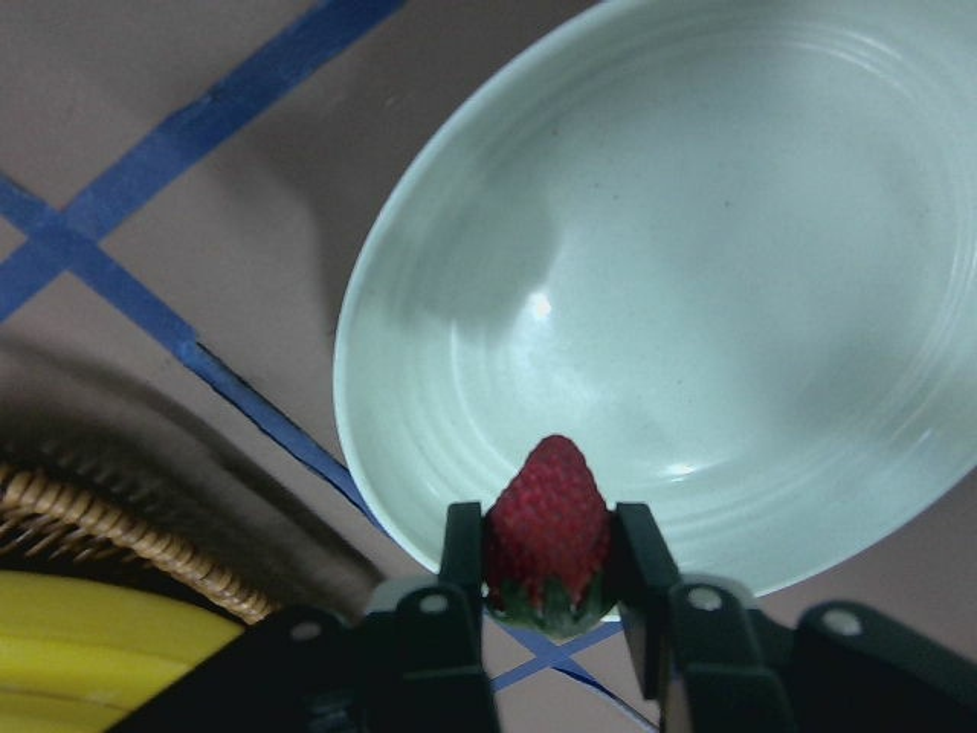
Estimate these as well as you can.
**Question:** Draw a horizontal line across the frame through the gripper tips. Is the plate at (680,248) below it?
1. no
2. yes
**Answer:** 1. no

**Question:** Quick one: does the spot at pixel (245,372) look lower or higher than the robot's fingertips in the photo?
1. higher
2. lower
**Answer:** 1. higher

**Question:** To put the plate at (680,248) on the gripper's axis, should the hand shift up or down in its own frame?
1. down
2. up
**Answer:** 2. up

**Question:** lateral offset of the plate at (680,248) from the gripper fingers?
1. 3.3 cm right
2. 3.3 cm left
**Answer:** 1. 3.3 cm right

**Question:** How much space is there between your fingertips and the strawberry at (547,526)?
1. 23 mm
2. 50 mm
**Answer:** 1. 23 mm

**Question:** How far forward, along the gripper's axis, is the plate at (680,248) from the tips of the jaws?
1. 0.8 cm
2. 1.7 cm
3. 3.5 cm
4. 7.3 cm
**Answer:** 3. 3.5 cm

